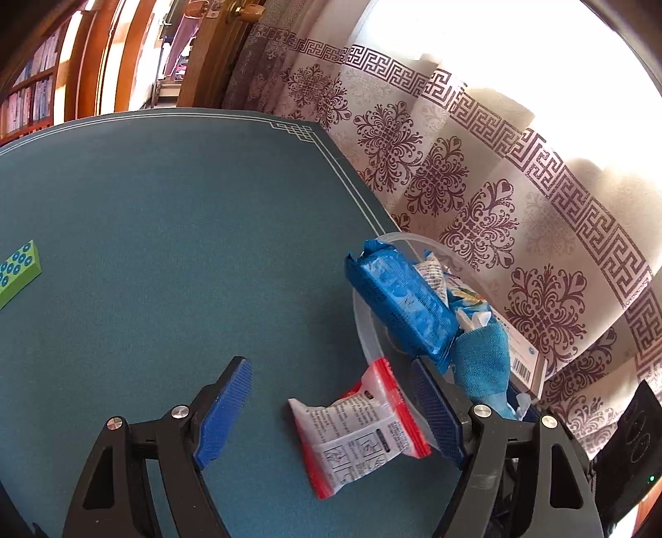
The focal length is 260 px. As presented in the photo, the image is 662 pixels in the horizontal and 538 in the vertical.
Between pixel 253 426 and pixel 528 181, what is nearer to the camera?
pixel 253 426

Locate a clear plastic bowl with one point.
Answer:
[364,326]

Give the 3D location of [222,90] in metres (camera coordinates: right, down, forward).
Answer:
(-0.354, -0.646, 0.573)

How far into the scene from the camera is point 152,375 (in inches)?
4.60

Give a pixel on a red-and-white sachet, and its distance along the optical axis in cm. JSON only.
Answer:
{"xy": [359, 426], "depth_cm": 12.4}

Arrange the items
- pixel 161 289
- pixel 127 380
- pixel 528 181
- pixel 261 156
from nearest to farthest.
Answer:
pixel 127 380, pixel 161 289, pixel 528 181, pixel 261 156

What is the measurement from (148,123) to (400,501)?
0.516 meters

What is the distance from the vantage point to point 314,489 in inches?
4.71

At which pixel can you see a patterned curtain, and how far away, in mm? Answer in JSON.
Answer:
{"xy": [495, 186], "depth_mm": 221}

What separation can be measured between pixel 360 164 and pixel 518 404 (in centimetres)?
48.2

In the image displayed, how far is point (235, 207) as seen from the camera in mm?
220

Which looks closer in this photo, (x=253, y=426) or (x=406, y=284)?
(x=253, y=426)

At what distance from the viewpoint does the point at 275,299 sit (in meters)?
0.186

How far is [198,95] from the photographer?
0.391 m

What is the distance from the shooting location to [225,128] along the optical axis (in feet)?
0.978

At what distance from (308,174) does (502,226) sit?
252mm

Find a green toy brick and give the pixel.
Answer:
[19,269]

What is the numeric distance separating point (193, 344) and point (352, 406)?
103mm

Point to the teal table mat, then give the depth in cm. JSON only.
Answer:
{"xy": [166, 248], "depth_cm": 16.5}

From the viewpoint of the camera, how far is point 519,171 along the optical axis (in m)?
0.193

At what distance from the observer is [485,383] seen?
13.2cm

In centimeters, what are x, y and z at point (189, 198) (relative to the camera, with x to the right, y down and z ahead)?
(-13.5, -8.7, 20.1)

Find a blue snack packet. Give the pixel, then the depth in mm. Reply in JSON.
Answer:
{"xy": [405, 306], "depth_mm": 153}
